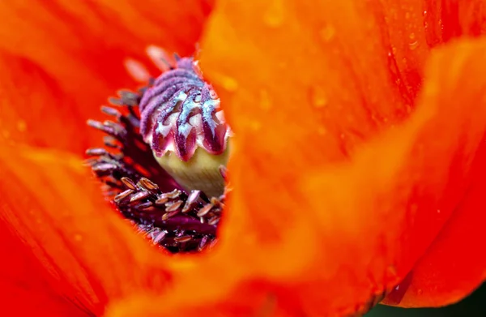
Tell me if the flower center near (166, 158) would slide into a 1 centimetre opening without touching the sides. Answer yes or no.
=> no
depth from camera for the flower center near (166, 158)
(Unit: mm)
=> Roughly 210 millimetres.
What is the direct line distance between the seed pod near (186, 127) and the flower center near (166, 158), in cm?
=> About 0.8 centimetres apart.
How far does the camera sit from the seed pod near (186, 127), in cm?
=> It's 20.5 centimetres away.
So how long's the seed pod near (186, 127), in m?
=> About 0.022 metres, I think.
